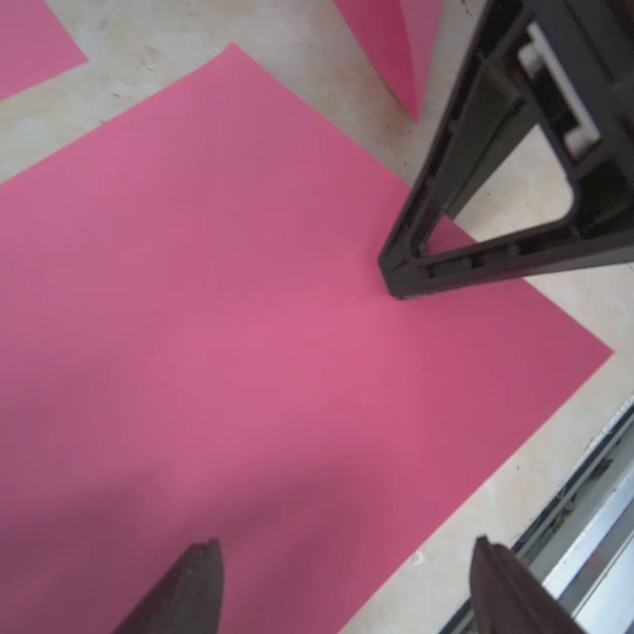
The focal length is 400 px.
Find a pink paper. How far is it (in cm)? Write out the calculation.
Position in the image: (130, 366)
Endpoints: (21, 173), (382, 582)
Size in the image = sqrt((382 - 21)^2 + (582 - 173)^2) = 546 px
Physical size: about 18.7 cm
Depth = focal length * physical size / size in the image = 400 * 18.7 / 546 = 13.7 cm
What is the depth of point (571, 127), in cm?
8.4
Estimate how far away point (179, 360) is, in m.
0.143
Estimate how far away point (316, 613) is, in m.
0.137
